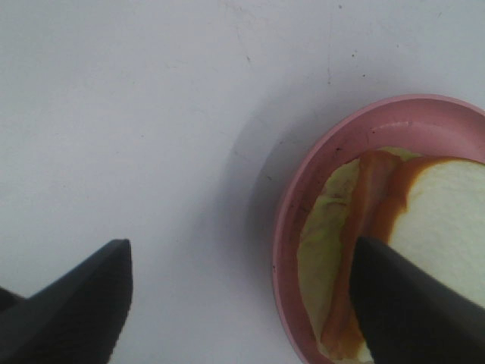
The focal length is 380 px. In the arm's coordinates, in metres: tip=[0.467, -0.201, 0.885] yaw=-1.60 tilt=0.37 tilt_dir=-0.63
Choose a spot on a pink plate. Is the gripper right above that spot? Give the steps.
Pink plate: pixel (427, 124)
Where the gripper would land: (195, 202)
Offset right in the image: about 0.155 m
Offset up in the image: about 0.053 m
Image right, in the arm's axes = (cos(yaw), sin(yaw)) = (cos(-1.60), sin(-1.60)) = (-0.029, -1.000)
Image up, in the arm's axes = (-sin(yaw), cos(yaw)) = (1.000, -0.029)
Move = offset right * image right + offset up * image up = 0.155 * (-0.029, -1.000) + 0.053 * (1.000, -0.029) = (0.049, -0.157) m
Goal = tip + move = (0.467, -0.201) + (0.049, -0.157) = (0.516, -0.358) m
Length of the move = sqrt(0.049^2 + (-0.157)^2) = 0.164 m
Lined up (within 0.02 m)? 0.164 >= 0.02, so no
